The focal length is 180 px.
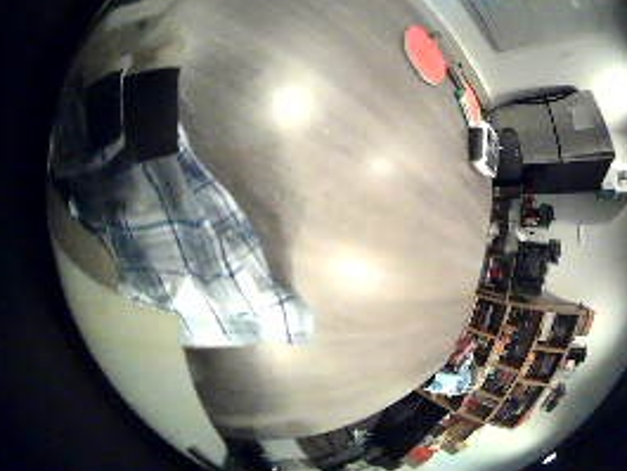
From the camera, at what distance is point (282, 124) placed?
0.171 metres

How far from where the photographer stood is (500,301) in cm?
112.2

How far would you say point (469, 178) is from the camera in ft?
1.118

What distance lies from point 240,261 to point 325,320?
0.144 meters

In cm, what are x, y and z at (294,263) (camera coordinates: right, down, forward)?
(-2.1, 3.2, 20.8)

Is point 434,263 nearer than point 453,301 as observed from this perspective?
Yes

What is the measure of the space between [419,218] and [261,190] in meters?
0.258

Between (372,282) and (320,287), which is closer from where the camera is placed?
(320,287)

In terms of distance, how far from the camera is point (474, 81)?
0.755m

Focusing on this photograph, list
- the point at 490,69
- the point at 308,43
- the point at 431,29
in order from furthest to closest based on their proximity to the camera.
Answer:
1. the point at 490,69
2. the point at 431,29
3. the point at 308,43

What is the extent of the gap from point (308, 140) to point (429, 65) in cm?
37.0

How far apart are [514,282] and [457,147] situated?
1.926 meters

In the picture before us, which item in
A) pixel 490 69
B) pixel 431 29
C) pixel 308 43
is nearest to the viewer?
pixel 308 43

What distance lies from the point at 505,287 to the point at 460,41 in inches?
98.04

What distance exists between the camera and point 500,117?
0.860m

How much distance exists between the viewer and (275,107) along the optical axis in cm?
16.4

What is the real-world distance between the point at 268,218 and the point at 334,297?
0.424 ft

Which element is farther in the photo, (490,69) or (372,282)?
(490,69)

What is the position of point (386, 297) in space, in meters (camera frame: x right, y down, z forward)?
(0.112, 0.105, 0.274)

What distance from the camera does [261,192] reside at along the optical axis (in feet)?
0.592

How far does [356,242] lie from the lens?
0.233 m

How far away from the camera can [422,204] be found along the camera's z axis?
272 mm

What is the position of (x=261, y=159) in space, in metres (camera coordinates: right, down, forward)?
(-0.056, -0.073, 0.173)
